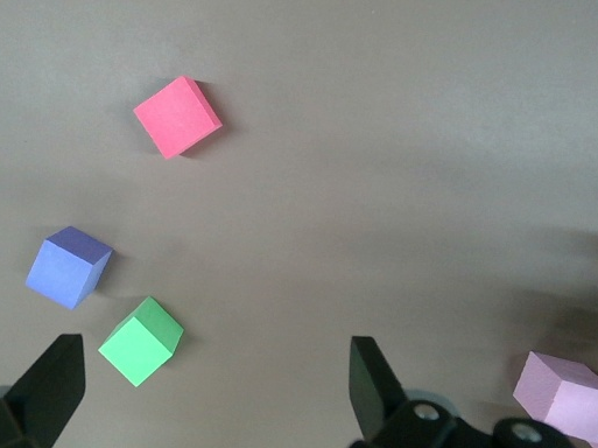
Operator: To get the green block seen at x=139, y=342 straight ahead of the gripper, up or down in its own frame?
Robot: Down.
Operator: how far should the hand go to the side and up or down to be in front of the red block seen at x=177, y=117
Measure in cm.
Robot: Left by 5.7 cm, then up by 11.0 cm.
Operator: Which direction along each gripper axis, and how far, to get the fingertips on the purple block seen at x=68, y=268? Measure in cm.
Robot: Left by 18.0 cm, then down by 4.8 cm, then forward by 31.5 cm.
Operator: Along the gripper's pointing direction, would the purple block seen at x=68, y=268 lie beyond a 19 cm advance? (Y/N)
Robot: Y.
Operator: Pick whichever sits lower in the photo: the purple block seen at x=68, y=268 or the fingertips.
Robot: The fingertips.
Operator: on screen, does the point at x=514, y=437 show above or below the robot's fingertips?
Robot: Below.
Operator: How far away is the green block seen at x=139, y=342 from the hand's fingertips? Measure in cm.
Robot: 35.6 cm.
